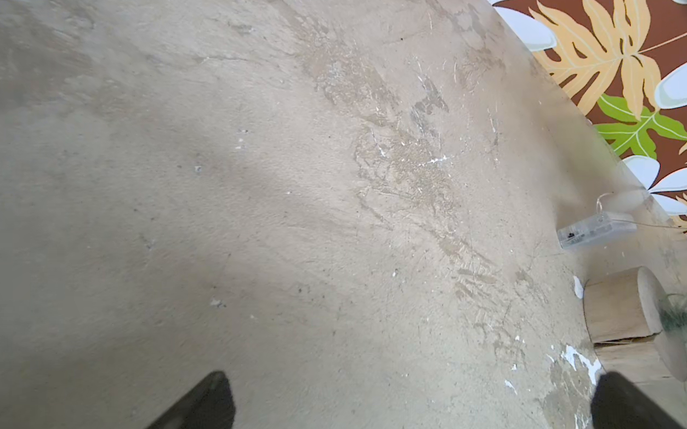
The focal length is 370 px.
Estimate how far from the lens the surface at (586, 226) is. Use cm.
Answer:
30.9 cm
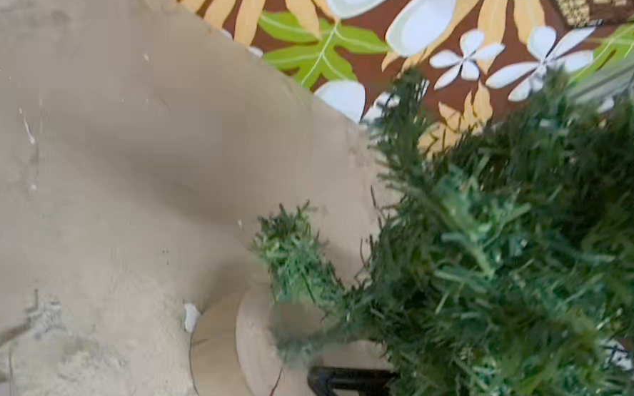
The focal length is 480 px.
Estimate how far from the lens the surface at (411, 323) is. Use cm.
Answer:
26.0 cm
